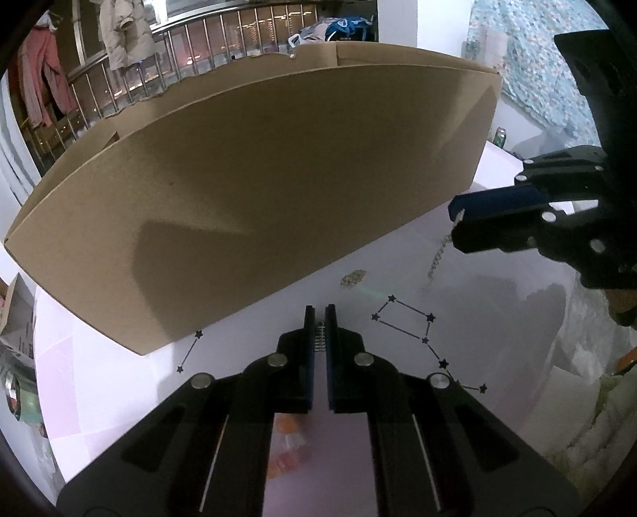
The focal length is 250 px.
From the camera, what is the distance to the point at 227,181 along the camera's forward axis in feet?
0.251

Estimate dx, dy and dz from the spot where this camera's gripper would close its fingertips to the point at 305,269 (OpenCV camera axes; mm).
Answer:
(-8, -26, 12)

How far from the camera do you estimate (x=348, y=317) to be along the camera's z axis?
133 millimetres

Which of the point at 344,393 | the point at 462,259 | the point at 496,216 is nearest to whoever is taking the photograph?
the point at 344,393

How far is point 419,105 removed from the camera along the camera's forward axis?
9.4 centimetres

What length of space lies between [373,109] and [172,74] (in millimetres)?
2239

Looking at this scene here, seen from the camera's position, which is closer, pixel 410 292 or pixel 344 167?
pixel 344 167

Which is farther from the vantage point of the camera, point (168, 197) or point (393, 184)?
point (393, 184)

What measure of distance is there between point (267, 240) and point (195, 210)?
0.124ft

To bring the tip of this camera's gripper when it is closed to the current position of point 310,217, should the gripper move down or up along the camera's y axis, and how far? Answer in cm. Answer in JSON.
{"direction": "up", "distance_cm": 5.2}

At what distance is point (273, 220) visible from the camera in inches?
4.01

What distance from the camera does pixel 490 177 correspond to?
0.207 metres

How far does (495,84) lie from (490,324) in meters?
0.165

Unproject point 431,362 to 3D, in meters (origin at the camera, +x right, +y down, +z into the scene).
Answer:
(0.060, 0.058, 0.112)

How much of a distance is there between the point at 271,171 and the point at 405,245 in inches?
4.38

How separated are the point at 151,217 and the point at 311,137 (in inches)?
2.48

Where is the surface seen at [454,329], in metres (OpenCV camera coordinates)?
(0.078, 0.044, 0.121)

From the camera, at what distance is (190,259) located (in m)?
0.091

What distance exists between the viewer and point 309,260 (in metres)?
0.138

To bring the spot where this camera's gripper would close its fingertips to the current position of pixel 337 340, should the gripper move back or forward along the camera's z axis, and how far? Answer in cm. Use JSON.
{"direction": "back", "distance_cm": 4.2}

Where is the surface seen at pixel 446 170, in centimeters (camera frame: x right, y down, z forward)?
(9.0, -6.0, 15.0)

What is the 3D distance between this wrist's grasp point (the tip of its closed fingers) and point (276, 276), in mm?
33

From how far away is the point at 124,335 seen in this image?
96 mm

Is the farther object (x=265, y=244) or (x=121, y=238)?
(x=265, y=244)

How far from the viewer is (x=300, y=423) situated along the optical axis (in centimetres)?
9.8

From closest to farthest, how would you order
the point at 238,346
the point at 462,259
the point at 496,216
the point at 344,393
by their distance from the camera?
the point at 344,393 → the point at 496,216 → the point at 238,346 → the point at 462,259

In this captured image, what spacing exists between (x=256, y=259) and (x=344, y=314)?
0.190 feet
